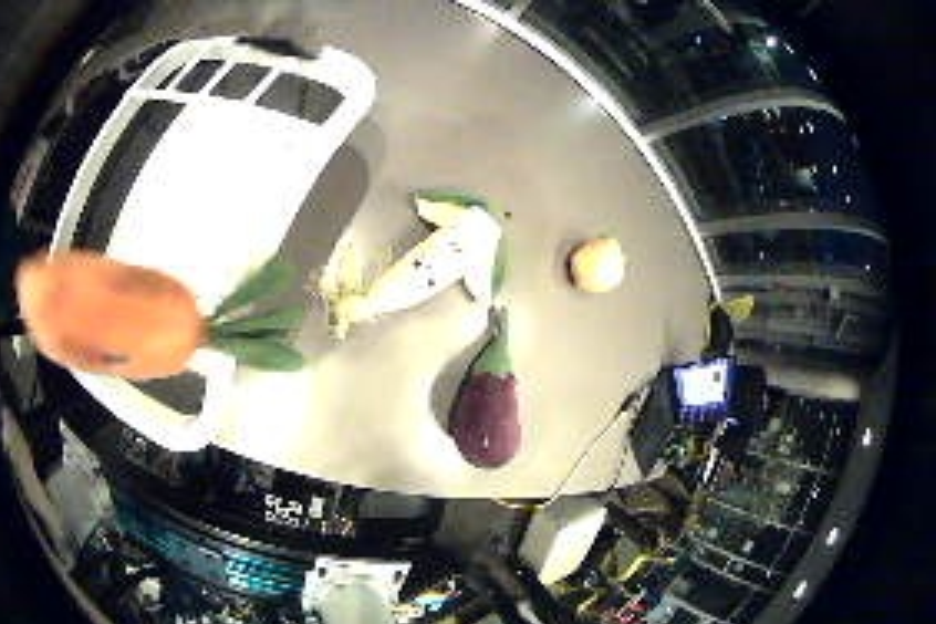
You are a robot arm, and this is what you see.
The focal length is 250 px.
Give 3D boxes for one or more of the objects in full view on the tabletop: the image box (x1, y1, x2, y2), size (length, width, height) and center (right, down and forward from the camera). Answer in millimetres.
1. purple eggplant: [448, 309, 521, 468], [188, 71, 85], [16, 92, 304] mm

